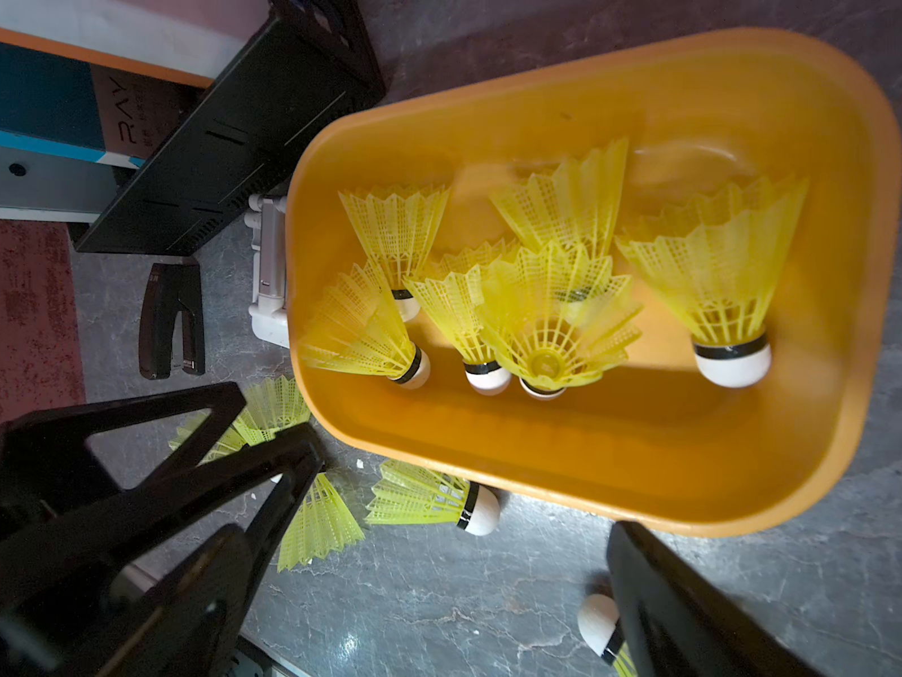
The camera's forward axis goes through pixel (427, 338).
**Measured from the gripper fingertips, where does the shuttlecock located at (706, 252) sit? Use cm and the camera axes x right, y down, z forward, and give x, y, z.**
(10.1, -7.7, 4.2)

